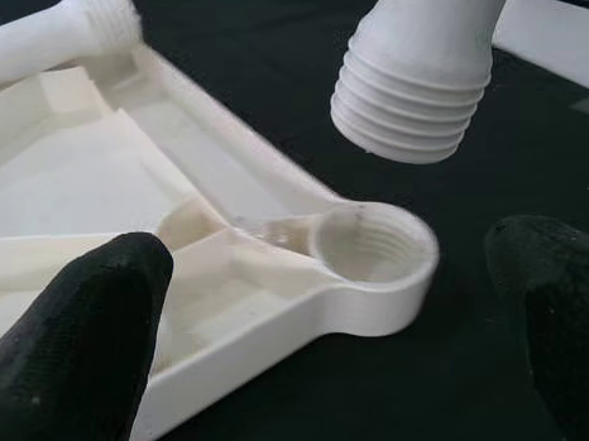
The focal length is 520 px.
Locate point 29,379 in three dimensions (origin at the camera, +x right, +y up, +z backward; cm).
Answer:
(-3.1, -1.9, -6.2)

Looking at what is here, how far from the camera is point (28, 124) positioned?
354 mm

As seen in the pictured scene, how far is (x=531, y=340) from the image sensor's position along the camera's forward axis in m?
0.084

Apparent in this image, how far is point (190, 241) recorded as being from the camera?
0.810 feet

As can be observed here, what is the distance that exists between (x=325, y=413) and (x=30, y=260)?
0.467 feet

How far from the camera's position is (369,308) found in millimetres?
210

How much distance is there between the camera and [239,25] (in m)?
0.505

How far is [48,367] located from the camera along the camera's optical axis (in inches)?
2.50

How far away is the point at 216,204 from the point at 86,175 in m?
0.088

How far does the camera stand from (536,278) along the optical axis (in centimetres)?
8.0

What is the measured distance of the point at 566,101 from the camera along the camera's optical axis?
1.295 feet

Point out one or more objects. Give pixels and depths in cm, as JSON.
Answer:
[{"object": "socket", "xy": [367, 245], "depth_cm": 24.6}]

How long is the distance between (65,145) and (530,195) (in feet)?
0.972

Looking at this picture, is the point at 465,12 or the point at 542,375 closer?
the point at 542,375

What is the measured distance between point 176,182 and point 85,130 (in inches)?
4.50

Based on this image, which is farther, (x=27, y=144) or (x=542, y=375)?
(x=27, y=144)

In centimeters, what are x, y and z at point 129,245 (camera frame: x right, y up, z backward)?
(-2.8, -0.4, -8.9)

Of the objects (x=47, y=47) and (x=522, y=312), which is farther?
(x=47, y=47)
